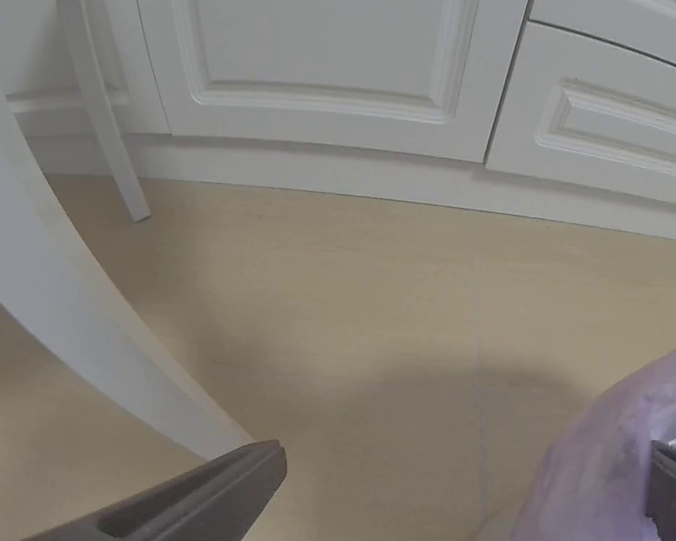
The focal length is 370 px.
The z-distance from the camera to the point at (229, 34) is 14.0 in.
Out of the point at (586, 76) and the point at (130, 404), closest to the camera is the point at (130, 404).
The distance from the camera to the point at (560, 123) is 13.5 in.
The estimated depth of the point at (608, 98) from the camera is 12.0 in.
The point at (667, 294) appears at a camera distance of 14.6 in.
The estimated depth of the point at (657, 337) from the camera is 13.1 in.
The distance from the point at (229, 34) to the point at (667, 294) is 24.9 in.
